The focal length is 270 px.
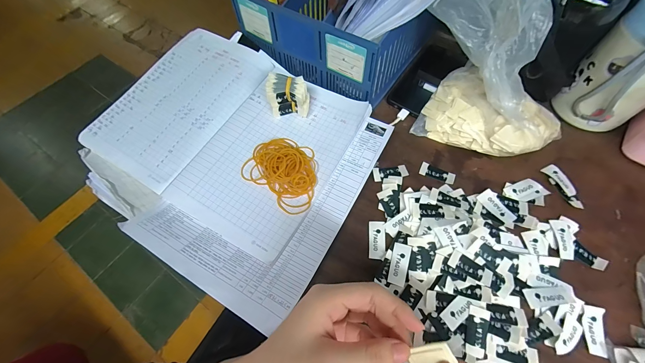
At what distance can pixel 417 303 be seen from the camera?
0.976 feet

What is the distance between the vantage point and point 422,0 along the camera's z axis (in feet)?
0.95

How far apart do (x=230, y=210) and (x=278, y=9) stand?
27.1 cm

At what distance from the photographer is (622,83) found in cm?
32.4

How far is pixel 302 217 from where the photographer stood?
0.33 meters

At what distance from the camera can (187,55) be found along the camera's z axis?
42.7cm

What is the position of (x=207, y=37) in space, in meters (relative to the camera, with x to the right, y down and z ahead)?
(-0.184, -0.230, 0.437)

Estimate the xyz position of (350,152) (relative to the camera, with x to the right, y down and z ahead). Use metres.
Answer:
(0.038, -0.039, 0.369)

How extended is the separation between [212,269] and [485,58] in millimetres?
405

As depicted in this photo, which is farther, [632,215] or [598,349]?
[632,215]

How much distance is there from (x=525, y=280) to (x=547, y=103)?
0.29m

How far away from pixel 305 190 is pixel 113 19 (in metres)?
1.88

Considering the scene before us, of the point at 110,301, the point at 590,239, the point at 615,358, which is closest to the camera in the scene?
the point at 615,358

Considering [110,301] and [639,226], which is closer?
[639,226]

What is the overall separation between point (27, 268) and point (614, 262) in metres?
1.54

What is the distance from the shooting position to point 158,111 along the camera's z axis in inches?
15.30

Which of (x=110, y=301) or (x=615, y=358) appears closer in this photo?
(x=615, y=358)

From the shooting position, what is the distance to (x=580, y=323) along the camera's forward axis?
0.945 feet

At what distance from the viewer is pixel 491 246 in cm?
31.6

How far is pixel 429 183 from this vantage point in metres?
0.37

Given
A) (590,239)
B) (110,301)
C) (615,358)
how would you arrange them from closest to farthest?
(615,358), (590,239), (110,301)

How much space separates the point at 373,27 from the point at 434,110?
0.474ft

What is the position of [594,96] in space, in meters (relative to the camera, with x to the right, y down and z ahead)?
(0.357, -0.111, 0.359)
